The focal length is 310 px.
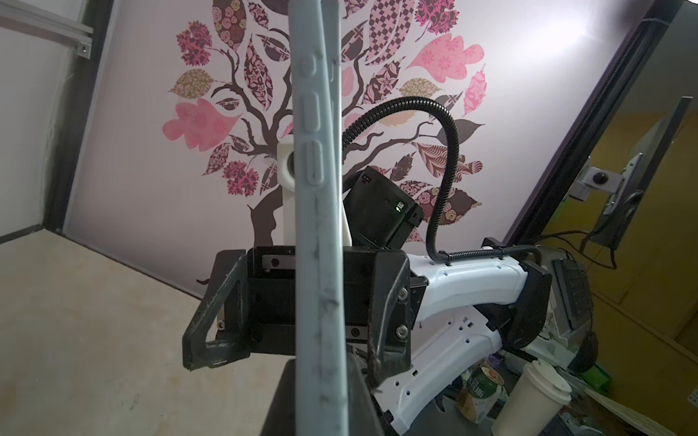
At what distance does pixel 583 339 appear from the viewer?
0.866m

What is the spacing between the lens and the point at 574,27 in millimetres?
647

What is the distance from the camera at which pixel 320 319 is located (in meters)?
0.060

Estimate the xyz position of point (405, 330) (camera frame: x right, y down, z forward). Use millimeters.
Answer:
(32, 61, 191)

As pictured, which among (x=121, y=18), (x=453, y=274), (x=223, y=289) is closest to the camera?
(x=223, y=289)

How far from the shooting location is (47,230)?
0.689 m

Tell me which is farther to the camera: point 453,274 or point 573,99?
point 573,99

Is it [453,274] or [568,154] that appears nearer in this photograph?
[453,274]

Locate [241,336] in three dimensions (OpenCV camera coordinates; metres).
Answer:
(-0.071, 0.071, 0.199)

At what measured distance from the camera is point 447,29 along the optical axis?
0.638 meters

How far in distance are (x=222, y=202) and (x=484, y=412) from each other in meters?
0.763

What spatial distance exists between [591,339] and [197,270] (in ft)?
3.281

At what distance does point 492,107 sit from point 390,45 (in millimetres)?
249

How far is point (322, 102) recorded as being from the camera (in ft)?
0.212

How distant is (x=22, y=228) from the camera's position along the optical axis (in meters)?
0.629

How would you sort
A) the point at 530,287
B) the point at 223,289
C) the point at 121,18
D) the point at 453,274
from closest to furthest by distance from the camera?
the point at 223,289 → the point at 453,274 → the point at 530,287 → the point at 121,18

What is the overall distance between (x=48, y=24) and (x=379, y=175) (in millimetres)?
687

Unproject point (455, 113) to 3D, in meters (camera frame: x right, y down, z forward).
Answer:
(0.222, -0.210, 0.679)

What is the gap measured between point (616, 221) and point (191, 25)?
857 millimetres

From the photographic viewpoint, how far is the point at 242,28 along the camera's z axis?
621 mm

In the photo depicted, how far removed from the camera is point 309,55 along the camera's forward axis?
65 millimetres

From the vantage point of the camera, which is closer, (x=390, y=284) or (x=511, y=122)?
(x=390, y=284)
